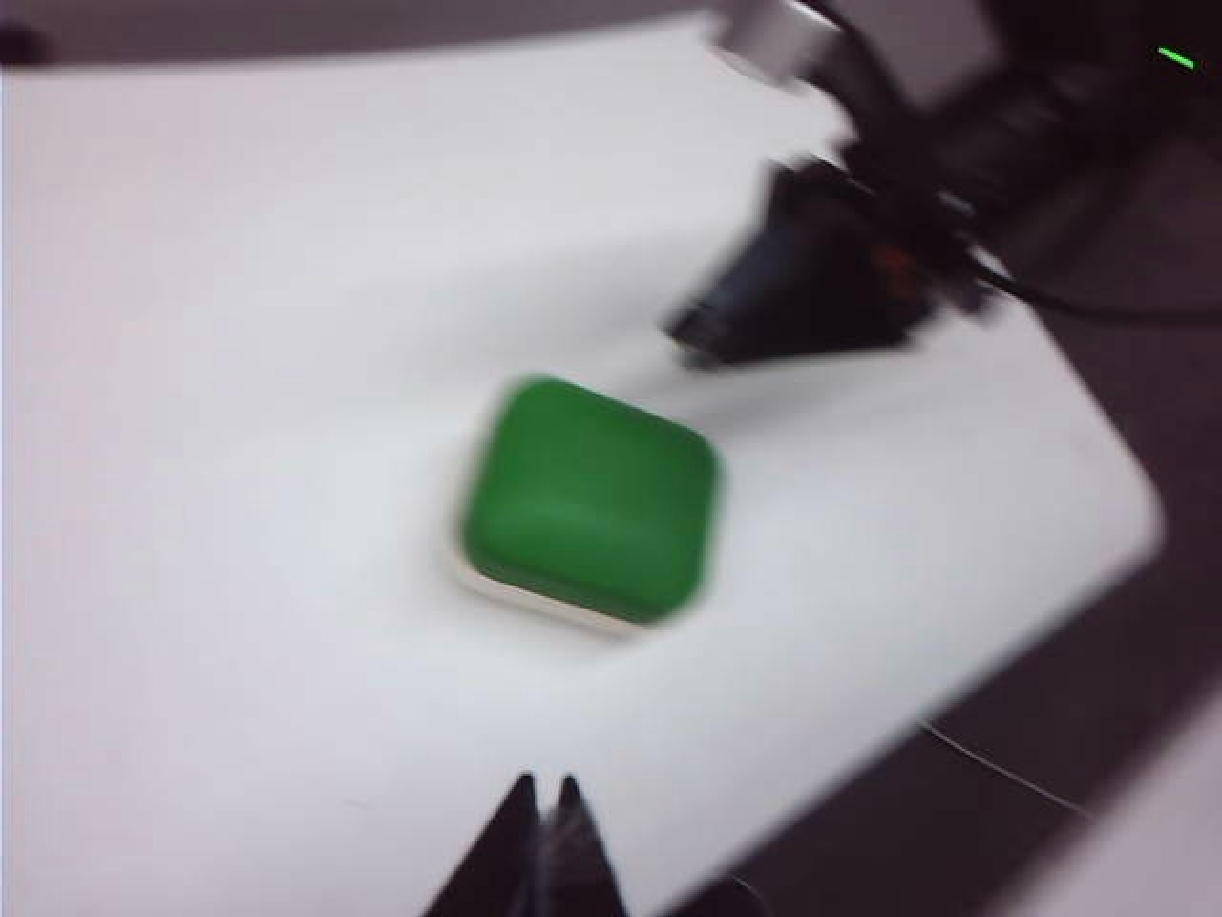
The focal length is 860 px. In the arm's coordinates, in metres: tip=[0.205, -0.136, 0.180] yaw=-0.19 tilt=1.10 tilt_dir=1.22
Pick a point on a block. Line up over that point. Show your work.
Block: pixel (592, 486)
Where the gripper would land: below the image
Offset right in the image ≈ 0.052 m
Offset up in the image ≈ 0.154 m
Image right, in the arm's axes = (cos(yaw), sin(yaw)) = (cos(-0.19), sin(-0.19)) = (0.982, -0.189)
Image up, in the arm's axes = (-sin(yaw), cos(yaw)) = (0.189, 0.982)
Move = offset right × image right + offset up × image up = 0.052 × (0.982, -0.189) + 0.154 × (0.189, 0.982) = (0.080, 0.141) m
Target = tip + move = (0.205, -0.136) + (0.080, 0.141) = (0.285, 0.005) m
Distance to move = √(0.080² + 0.141²) = 0.162 m
Lined up before moving (within 0.02 m)? 0.162 ≥ 0.02, so no
